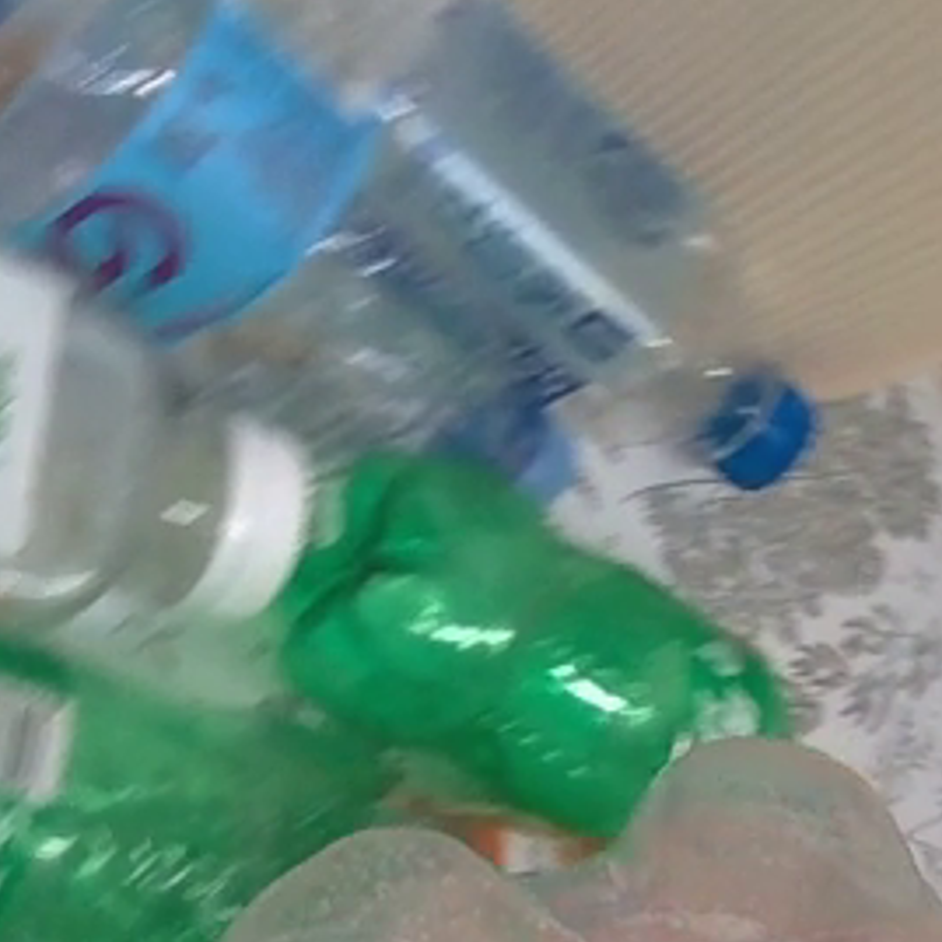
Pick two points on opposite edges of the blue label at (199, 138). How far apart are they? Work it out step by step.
Real size ≈ 5.3 cm
Edge pixels: (71, 267), (284, 54)
Apparent size = sqrt((284 - 71)^2 + (267 - 54)^2) = 301 px
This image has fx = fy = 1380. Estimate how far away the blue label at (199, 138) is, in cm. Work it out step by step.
Depth = focal length * real size / apparent size = 1380 * 5.3 / 301 = 24.3 cm
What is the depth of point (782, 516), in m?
0.431
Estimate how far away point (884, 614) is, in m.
0.458
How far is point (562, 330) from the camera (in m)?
0.326
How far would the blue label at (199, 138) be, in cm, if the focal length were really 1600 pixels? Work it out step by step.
Depth = focal length * real size / apparent size = 1600 * 5.3 / 301 = 28.2 cm
